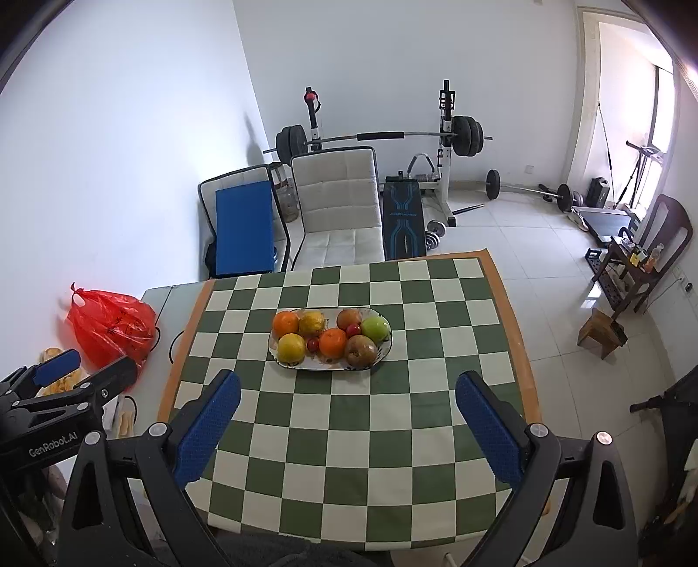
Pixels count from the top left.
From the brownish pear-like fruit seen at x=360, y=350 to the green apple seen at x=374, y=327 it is 0.07 metres.
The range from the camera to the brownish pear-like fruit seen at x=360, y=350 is 0.50 metres.
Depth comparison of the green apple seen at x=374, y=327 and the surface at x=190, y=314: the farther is the surface at x=190, y=314.
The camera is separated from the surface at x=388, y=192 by 1.95 metres.
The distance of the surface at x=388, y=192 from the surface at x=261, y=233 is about 1.18 metres.
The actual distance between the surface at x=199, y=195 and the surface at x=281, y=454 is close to 1.26 metres.
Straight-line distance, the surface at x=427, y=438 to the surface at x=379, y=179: 2.18 metres.
